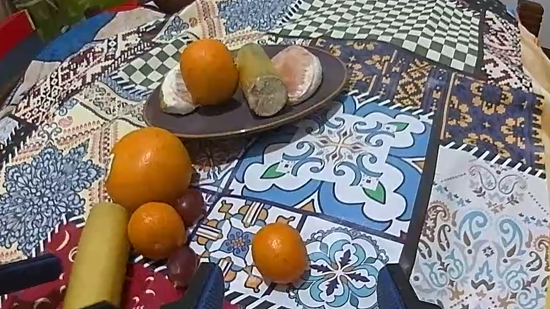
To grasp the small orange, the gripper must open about 2.9 cm.
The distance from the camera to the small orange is 18.5 cm.
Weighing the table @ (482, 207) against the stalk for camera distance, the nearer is the stalk.
